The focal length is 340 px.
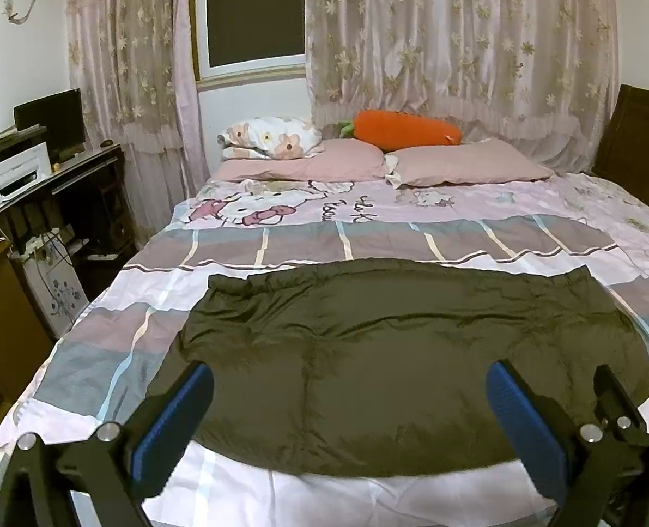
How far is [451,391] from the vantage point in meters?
0.282

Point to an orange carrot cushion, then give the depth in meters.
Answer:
[403,131], 1.350 meters

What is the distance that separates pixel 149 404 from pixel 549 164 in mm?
1850

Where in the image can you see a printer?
(11, 177)

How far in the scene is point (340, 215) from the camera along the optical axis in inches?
36.94

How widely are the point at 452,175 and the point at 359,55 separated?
69.9 centimetres

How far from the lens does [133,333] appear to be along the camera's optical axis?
544mm

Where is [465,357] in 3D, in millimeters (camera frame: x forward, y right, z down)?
(299, 137, 93)

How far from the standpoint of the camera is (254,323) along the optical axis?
0.395 m

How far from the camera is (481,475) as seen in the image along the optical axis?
0.304 m

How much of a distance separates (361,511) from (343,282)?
0.871ft

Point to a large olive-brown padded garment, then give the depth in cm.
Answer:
[403, 357], 30.7 cm

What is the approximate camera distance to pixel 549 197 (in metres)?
1.020

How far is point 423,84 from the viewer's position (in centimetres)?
133.5

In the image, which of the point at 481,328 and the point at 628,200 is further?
the point at 628,200

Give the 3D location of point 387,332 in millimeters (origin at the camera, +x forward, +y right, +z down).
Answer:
(327, 62, 69)

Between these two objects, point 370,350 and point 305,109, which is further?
point 305,109

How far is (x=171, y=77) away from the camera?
133.6cm

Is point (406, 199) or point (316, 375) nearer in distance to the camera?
point (316, 375)

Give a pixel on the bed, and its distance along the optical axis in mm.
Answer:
(294,509), 297 mm

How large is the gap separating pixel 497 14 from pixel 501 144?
2.177ft
